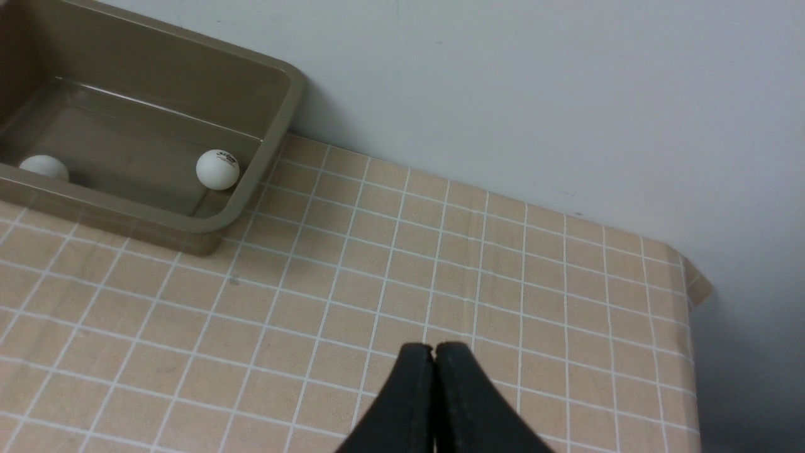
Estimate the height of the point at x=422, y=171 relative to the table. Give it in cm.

0.0 cm

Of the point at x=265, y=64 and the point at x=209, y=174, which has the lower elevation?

the point at x=209, y=174

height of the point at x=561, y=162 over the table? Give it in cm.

7.1 cm

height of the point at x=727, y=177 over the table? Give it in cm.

11.7 cm

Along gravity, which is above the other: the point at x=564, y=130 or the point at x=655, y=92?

the point at x=655, y=92

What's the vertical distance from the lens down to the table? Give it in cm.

47.4 cm

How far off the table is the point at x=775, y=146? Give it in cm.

17.0 cm

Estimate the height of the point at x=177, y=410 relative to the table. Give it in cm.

0.0 cm

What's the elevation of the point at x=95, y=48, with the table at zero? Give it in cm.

5.0 cm

